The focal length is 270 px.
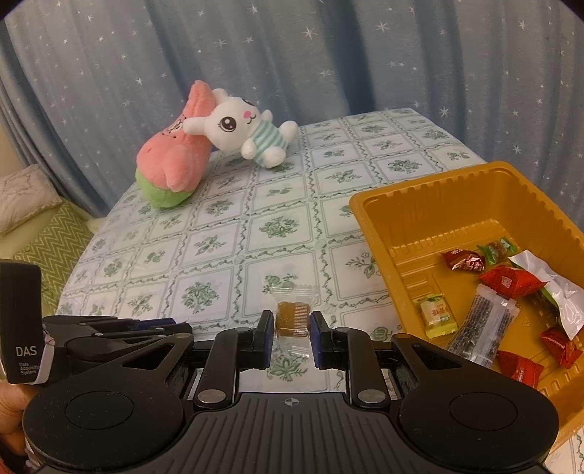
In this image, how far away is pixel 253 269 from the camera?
320 millimetres

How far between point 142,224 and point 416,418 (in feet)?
1.822

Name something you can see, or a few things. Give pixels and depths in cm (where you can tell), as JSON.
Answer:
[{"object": "yellow candy", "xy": [437, 314], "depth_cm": 20.8}, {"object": "orange tray", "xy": [431, 204], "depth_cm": 26.2}, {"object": "red packet", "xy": [511, 282], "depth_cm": 18.2}, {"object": "clear wrapper", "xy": [293, 318]}, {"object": "starry blue curtain", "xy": [292, 55], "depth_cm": 51.9}, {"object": "cushioned seat", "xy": [44, 237]}]

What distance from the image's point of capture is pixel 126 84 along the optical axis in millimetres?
647

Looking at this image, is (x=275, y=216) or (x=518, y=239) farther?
(x=275, y=216)

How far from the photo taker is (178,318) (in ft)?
0.981

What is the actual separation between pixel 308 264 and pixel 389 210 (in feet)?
0.346

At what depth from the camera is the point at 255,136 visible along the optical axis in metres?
0.446

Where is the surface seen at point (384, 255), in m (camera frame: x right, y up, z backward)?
(0.072, -0.002, -0.204)

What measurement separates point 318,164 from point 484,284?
334 millimetres

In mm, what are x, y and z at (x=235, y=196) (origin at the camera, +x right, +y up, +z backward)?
(-93, 95, -449)

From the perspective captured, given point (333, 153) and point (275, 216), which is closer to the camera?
point (275, 216)

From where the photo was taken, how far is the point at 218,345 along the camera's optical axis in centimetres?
8.2

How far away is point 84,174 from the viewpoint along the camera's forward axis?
3.337 feet

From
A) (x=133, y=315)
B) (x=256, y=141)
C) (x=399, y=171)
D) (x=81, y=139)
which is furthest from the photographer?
(x=81, y=139)

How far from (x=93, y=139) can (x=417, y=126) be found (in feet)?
3.870

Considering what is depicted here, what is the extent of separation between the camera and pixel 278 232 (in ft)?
1.144

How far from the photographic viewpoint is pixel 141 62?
0.602m
